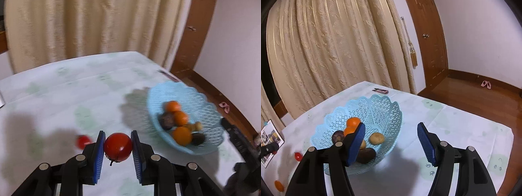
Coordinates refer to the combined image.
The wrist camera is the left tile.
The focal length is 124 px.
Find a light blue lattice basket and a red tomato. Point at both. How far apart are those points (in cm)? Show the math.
Light blue lattice basket: pixel (207, 106), depth ≈ 27.8 cm
Red tomato: pixel (118, 147), depth ≈ 9.6 cm
Difference in the image plane ≈ 25.1 cm
Depth difference = 27.8 − 9.6 = 18.2 cm
Distance = √(difference in the image plane² + depth difference²) = √(25.1² + 18.2²) = 31.0 cm
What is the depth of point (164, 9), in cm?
66.0
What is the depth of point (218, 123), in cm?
23.2
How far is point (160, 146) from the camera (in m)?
0.23
